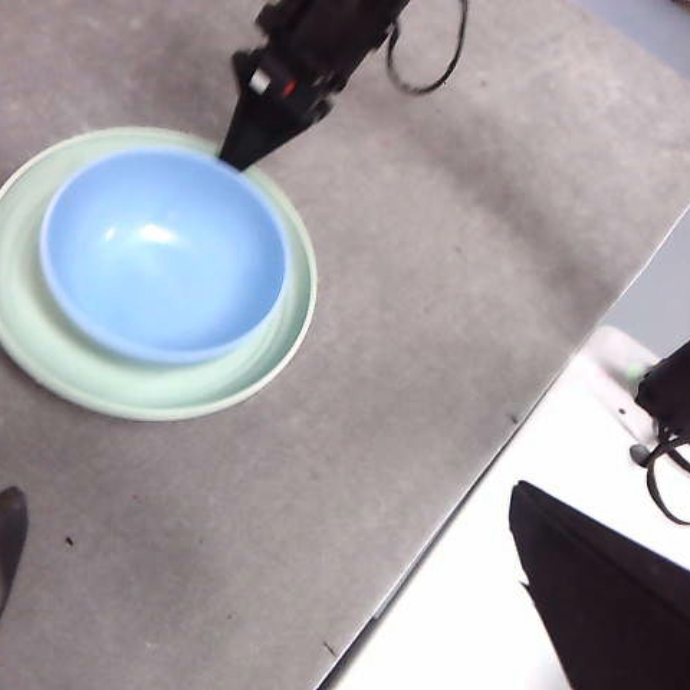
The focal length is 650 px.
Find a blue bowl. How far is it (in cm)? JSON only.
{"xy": [163, 247], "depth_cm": 46.3}
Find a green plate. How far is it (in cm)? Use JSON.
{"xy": [108, 384], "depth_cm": 40.3}
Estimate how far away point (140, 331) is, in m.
0.427
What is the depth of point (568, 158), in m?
0.676
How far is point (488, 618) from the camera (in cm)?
39.5
